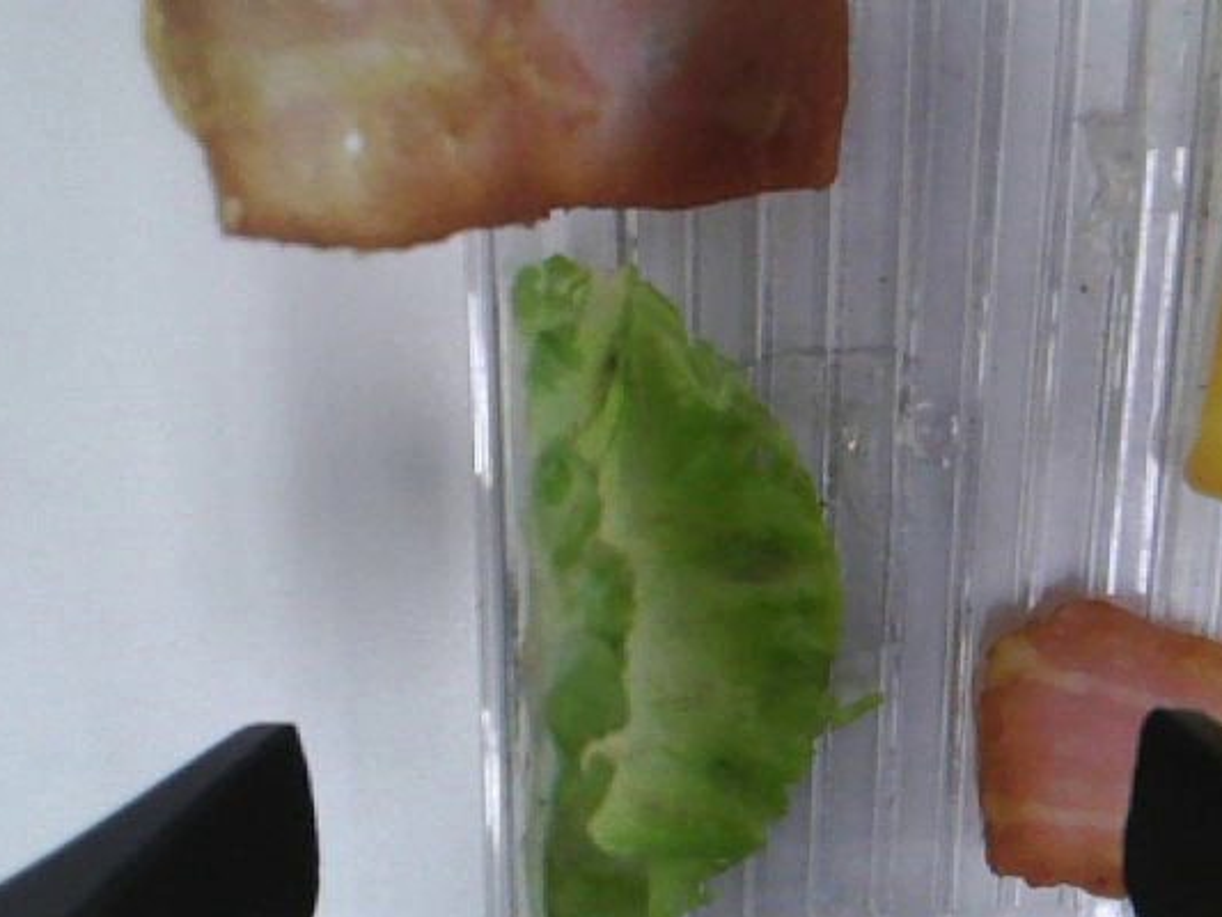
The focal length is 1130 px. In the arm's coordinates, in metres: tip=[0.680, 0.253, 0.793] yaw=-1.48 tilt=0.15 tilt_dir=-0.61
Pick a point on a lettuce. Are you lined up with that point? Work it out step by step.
Lettuce: pixel (686, 571)
Where the gripper would land: (679, 616)
Offset right in the image ≈ 0.001 m
Offset up in the image ≈ 0.007 m
Image right, in the arm's axes = (cos(yaw), sin(yaw)) = (cos(-1.48), sin(-1.48)) = (0.091, -0.996)
Image up, in the arm's axes = (-sin(yaw), cos(yaw)) = (0.996, 0.091)
Move = offset right * image right + offset up * image up = 0.001 * (0.091, -0.996) + 0.007 * (0.996, 0.091) = (0.007, 0.000) m
Target = tip + move = (0.680, 0.253) + (0.007, 0.000) = (0.687, 0.253) m
Length of the move = sqrt(0.007^2 + 0.000^2) = 0.007 m
Lined up (within 0.02 m)? 0.007 < 0.02, so yes
